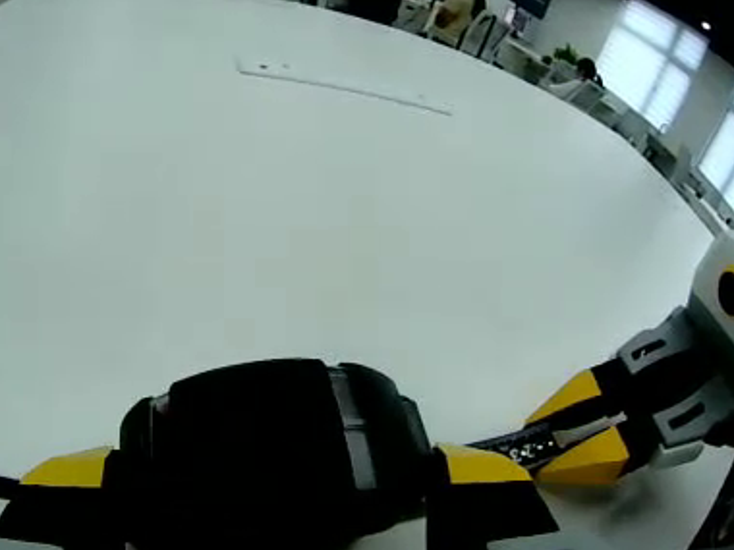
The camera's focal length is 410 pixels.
### camera to the black case at <261, 423> distance pls
0.073m

### Okay, how far behind point <99, 325> does point <244, 278> sit?
0.053m

### what is the distance from camera to point <570, 55> minus the distance to point <626, 267>
2.955m

### Tell me the distance from the viewpoint to point <615, 109>.
3.650m

### Range to point <186, 217>?
0.220m

